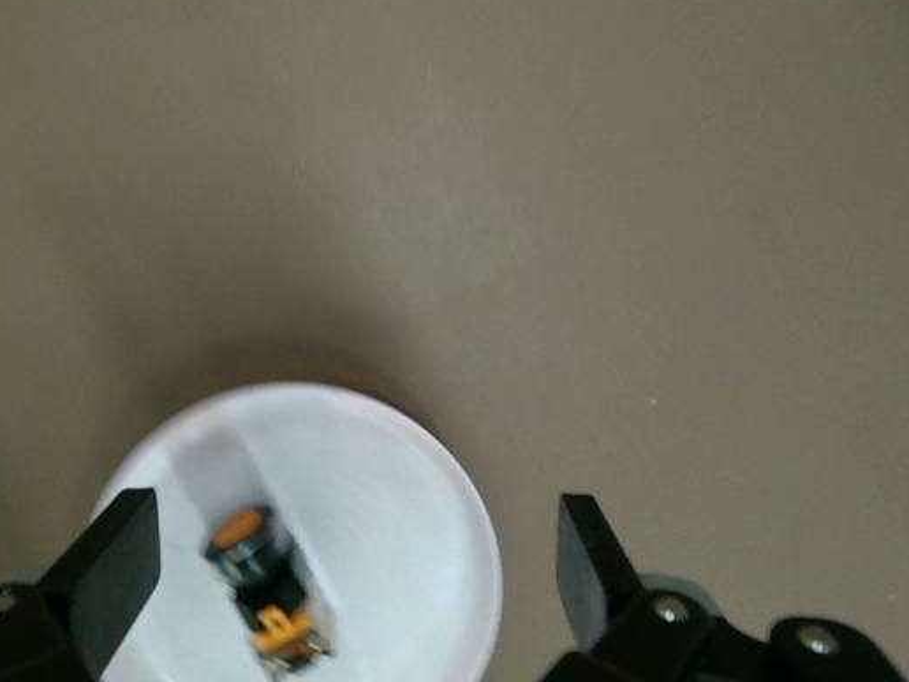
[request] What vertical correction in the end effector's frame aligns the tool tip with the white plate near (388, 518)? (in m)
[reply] 0.078 down
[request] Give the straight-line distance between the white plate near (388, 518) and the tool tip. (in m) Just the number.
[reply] 0.165
